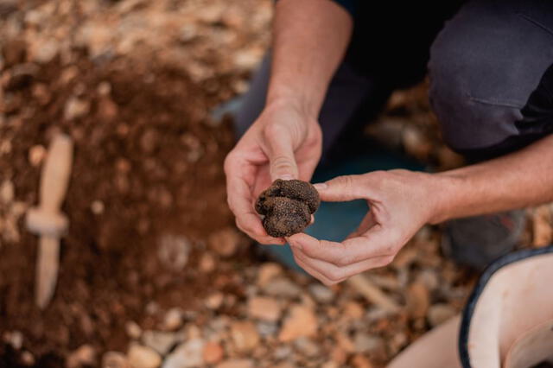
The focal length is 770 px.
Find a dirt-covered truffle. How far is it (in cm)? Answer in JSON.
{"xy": [287, 206], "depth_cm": 71.8}
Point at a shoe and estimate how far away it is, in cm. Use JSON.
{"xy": [482, 237], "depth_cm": 99.7}
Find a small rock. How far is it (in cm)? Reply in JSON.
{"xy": [298, 324], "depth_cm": 96.3}
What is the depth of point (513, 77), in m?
0.79
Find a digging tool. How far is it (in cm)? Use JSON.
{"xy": [50, 217], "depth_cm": 98.5}
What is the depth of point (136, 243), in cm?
99.5
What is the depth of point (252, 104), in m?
1.02
